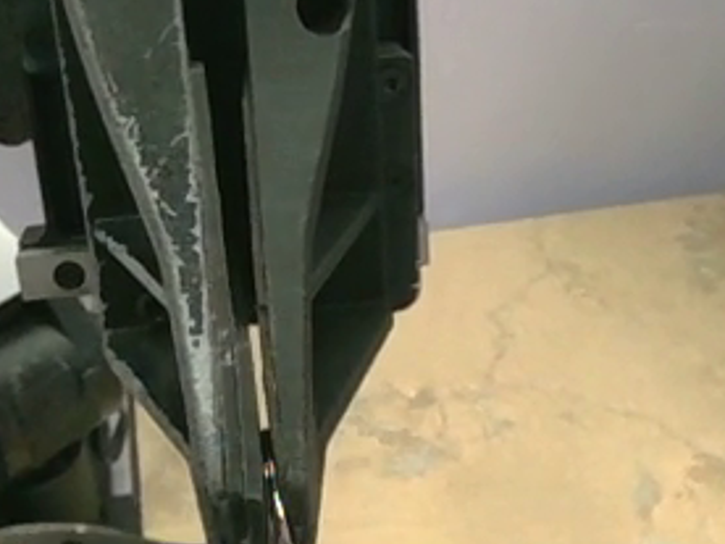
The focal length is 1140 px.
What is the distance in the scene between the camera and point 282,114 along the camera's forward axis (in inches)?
6.65

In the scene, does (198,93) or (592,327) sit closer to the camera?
(198,93)

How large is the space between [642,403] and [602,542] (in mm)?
114

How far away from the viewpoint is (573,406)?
0.649m

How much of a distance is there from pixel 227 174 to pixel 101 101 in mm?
21

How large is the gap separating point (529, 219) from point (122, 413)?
0.386 metres

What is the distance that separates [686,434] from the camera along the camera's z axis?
62.4 centimetres

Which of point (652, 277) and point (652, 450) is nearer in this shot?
point (652, 450)

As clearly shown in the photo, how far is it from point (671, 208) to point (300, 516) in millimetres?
723

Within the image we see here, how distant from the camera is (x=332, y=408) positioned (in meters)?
0.182

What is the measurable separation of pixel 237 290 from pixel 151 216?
16 mm

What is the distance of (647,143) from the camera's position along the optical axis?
85.7 centimetres

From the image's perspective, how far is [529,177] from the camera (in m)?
0.851

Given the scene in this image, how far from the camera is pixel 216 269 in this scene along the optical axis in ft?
0.518

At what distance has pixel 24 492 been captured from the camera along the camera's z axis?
505 millimetres

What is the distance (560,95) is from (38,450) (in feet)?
1.593

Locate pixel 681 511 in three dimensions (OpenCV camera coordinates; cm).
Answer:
(16.3, 12.2, 57.5)

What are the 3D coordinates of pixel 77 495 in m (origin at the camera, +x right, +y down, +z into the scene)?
(-0.133, 0.105, 0.527)

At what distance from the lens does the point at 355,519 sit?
58.3cm

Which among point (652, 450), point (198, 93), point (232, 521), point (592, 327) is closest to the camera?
point (232, 521)

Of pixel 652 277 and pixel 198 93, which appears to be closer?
pixel 198 93

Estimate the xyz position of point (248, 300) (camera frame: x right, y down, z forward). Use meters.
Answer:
(-0.016, 0.004, 0.162)

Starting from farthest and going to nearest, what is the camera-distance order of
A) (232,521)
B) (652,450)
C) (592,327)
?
(592,327)
(652,450)
(232,521)
